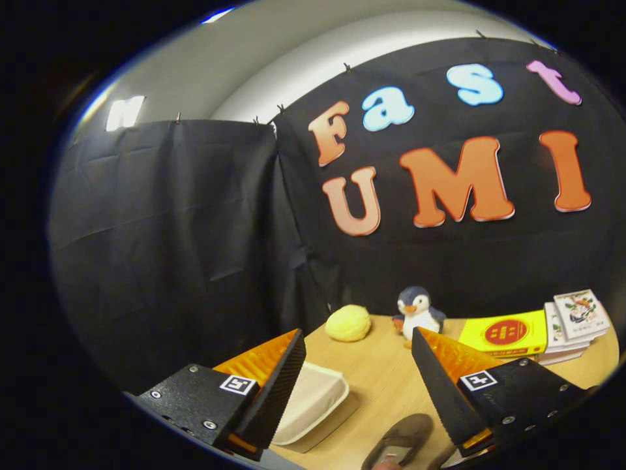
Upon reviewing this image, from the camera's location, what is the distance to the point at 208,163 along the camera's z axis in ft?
3.345

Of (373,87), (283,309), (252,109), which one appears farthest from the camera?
(252,109)

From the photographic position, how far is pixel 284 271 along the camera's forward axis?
46.16 inches

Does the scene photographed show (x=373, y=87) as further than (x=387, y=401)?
Yes

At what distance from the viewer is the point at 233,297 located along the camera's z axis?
0.955m

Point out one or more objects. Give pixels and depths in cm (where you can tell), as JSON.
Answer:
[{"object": "brown shoe", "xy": [403, 438]}, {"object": "storage box", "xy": [313, 398]}, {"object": "yellow box", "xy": [505, 333], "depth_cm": 31.8}, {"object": "wooden table", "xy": [381, 386], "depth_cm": 39.1}, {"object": "yellow plush ball", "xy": [348, 324], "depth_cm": 65.4}, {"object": "penguin toy", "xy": [418, 312], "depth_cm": 53.2}]

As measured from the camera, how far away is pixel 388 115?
0.699 meters

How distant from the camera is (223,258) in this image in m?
0.979

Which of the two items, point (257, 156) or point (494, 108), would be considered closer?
point (494, 108)

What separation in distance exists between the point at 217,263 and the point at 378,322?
0.776 metres

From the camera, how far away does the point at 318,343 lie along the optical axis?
69.6 centimetres

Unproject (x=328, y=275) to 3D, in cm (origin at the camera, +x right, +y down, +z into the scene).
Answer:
(8.2, 25.8, 118.5)

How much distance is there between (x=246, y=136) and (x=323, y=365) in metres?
1.440

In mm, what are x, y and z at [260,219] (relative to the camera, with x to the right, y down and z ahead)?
(-290, -100, 1149)

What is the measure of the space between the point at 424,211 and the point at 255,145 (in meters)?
1.116

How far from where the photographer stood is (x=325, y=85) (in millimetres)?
910

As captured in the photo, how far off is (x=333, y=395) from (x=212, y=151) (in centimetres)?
130.4

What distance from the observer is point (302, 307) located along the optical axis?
1.175 metres
